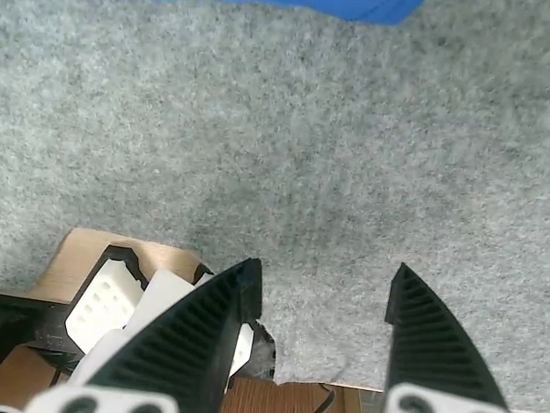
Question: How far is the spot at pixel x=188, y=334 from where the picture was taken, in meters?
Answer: About 0.096 m

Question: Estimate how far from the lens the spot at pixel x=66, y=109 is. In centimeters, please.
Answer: About 19.1 cm

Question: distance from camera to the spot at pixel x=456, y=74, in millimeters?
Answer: About 165 mm

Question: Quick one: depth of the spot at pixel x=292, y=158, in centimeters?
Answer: About 19.0 cm

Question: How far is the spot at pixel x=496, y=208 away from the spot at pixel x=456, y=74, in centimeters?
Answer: About 7.0 cm

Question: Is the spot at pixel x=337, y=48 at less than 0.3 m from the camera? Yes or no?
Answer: Yes

